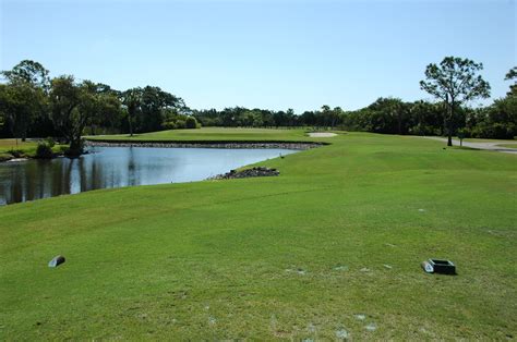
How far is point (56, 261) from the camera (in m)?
8.07
